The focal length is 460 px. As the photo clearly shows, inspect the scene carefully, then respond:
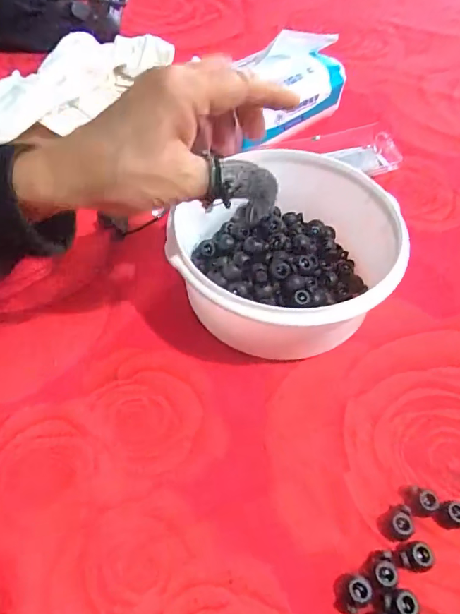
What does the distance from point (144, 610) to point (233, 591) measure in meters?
0.048

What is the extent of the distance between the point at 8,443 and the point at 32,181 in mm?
170

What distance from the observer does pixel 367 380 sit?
1.104ft

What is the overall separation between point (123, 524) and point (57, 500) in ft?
0.140

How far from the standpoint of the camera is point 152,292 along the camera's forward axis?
1.232 feet

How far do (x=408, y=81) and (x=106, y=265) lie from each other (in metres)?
0.471

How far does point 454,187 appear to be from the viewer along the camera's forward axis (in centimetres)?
47.6

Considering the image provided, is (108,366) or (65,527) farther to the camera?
(108,366)

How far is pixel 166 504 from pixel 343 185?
0.912 ft

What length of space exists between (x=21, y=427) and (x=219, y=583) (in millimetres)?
158

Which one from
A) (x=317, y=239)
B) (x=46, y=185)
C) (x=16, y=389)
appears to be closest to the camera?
(x=46, y=185)

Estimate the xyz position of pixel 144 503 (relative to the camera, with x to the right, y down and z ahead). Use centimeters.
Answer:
(-5.2, 11.9, 28.1)

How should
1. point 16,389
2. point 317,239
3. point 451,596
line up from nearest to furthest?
1. point 451,596
2. point 16,389
3. point 317,239

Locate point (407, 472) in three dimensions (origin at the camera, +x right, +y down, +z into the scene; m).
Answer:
(0.115, 0.107, 0.299)

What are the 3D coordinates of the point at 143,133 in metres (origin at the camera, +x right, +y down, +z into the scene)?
(-0.044, -0.087, 0.234)

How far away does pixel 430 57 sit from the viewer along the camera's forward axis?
2.086 feet

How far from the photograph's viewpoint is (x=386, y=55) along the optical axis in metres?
0.626

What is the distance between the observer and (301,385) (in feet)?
1.082

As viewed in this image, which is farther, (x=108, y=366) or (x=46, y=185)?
(x=108, y=366)

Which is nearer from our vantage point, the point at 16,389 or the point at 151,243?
the point at 16,389

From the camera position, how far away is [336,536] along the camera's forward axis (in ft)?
0.899

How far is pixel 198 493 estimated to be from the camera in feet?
0.938

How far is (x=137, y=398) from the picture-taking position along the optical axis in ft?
1.061
